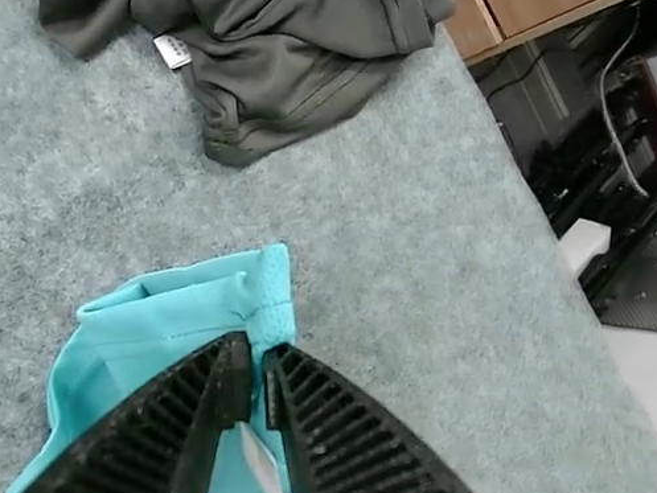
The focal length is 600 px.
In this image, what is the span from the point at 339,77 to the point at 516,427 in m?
0.241

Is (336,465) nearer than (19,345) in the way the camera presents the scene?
Yes

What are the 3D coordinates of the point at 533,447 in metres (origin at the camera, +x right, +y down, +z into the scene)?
(0.129, 0.128, 0.395)

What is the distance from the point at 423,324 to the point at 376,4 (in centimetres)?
17.4

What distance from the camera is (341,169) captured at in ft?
1.070

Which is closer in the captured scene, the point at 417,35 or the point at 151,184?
the point at 151,184

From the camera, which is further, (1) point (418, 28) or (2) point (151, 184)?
(1) point (418, 28)

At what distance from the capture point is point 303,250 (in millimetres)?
311

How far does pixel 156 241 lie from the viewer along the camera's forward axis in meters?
0.268

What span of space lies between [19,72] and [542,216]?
1.046 ft

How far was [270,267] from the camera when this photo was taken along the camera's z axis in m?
0.141

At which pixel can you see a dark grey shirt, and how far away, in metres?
(267, 21), 0.277 metres

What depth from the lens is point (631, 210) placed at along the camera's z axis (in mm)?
1056

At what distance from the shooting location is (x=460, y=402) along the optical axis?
364 millimetres

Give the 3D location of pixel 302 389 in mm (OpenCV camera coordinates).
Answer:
(-5, 27, 113)

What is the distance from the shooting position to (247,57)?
0.920 ft

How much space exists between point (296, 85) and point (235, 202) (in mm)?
65

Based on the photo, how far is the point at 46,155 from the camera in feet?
0.803
